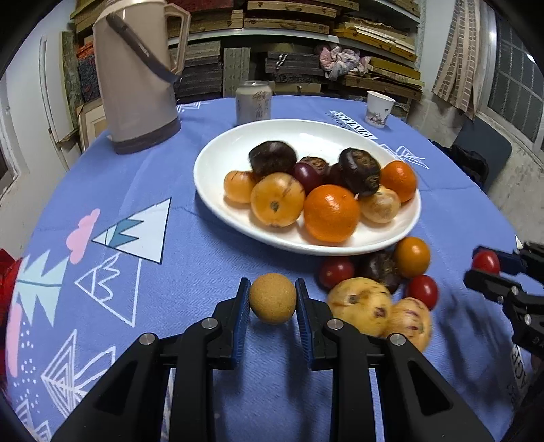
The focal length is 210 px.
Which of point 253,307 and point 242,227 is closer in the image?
point 253,307

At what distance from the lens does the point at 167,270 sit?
6.34 inches

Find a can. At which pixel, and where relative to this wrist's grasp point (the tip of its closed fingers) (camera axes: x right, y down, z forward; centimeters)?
(253, 102), offset (-3.3, -25.5, 17.7)

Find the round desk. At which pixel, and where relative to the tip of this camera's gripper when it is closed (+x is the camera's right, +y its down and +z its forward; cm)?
(210,271), offset (-5.1, -0.2, 3.3)

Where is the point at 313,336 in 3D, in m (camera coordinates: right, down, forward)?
(0.016, 0.041, 0.074)

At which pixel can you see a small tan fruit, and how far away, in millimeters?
(272, 298), 104 millimeters

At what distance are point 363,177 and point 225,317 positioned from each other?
15.0 centimetres

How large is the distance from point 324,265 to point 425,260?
0.09m

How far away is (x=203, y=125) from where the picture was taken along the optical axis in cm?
37.4

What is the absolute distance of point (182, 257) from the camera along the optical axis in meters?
0.17

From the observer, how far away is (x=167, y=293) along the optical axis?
147mm

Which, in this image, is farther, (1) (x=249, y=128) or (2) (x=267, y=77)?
(2) (x=267, y=77)

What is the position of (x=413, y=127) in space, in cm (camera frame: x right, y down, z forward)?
(121.5, -89.6, 133.7)

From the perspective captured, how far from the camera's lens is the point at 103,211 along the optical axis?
207 mm

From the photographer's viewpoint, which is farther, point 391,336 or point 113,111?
point 113,111

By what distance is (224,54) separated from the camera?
902 millimetres

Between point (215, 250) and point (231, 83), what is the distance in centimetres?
131.3

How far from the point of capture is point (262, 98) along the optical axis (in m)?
0.30

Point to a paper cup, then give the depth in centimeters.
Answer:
[380, 108], 38.7 centimeters

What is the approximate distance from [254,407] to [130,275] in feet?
0.49

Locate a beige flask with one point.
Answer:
[136,77]

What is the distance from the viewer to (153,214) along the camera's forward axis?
0.20 m
